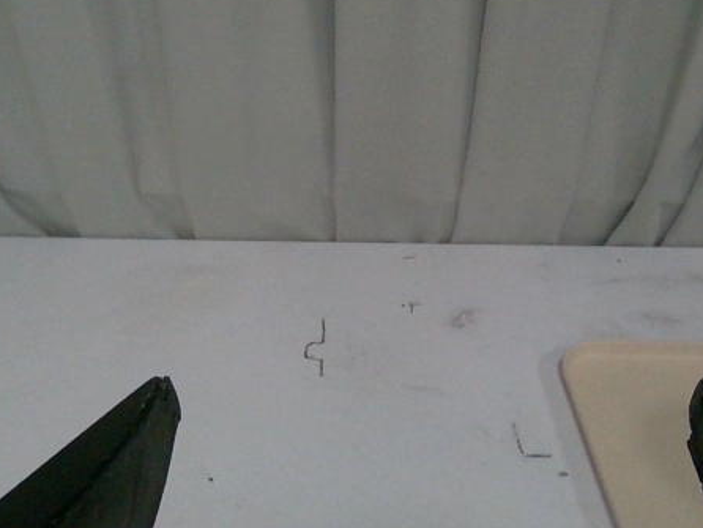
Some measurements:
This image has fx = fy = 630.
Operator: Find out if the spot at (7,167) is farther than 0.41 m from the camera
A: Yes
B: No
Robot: A
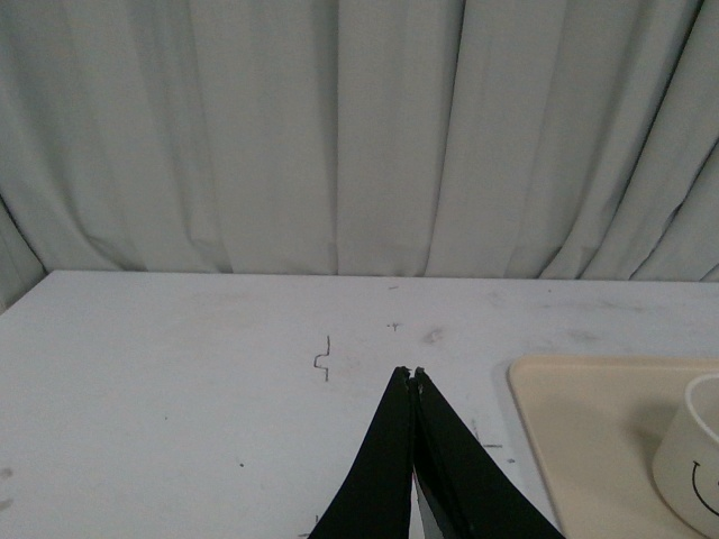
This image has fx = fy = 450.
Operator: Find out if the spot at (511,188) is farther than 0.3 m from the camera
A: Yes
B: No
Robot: A
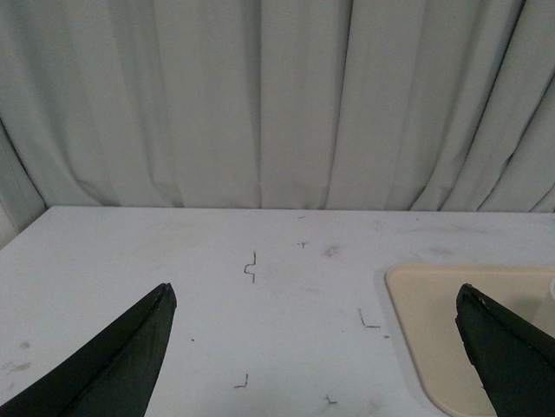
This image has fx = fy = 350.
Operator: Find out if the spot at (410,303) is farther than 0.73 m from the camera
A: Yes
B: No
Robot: B
